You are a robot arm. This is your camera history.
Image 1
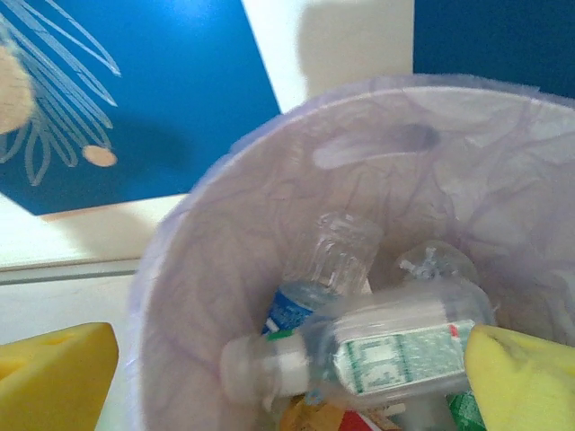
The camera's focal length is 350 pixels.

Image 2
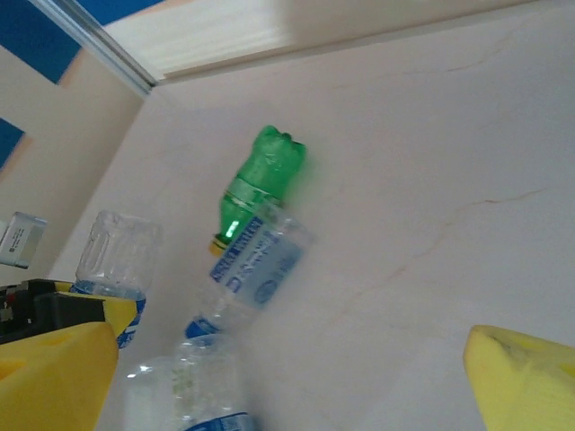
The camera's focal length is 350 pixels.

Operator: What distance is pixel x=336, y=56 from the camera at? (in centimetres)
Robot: 50cm.
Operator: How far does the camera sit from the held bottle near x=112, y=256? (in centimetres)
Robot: 34cm.
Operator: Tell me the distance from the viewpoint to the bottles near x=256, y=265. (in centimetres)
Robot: 34cm.
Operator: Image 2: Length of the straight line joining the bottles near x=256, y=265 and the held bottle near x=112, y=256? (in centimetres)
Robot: 14cm.
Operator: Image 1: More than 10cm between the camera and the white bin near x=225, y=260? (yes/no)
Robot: Yes.
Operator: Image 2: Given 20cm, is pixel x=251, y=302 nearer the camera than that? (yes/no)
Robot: No.
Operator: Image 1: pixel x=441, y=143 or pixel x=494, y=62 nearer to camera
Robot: Pixel x=441, y=143.
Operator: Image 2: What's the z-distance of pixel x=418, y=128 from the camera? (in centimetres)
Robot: 38cm.
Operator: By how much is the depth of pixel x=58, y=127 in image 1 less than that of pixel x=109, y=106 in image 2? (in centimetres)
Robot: 37cm.
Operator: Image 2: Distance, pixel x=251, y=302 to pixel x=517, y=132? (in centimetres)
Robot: 30cm.
